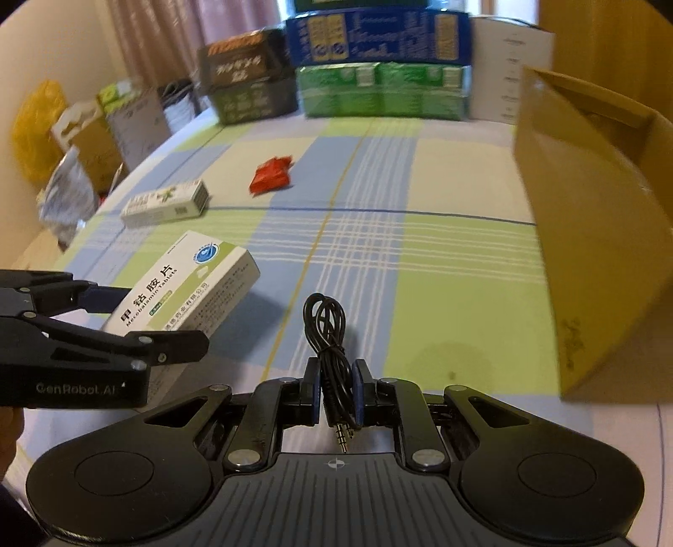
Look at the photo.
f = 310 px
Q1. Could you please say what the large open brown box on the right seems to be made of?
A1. Cardboard

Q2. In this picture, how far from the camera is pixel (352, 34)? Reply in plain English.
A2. The camera is 352 mm from pixel (352, 34).

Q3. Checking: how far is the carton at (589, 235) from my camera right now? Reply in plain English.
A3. Close to 141 mm.

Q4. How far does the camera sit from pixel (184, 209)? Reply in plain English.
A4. That's 329 mm.

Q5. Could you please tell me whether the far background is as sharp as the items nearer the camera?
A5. No, the far background looks somewhat softer and blurrier than the nearer items.

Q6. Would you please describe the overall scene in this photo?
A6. A table with a checked cloth is seen from behind a black gripper, which is holding a coiled black cable with a metal plug. Another black gripper on the left holds a white and green box, and a large brown box stands open on the right. Further back are a small white box, a little red packet and a stack of colourful packages.

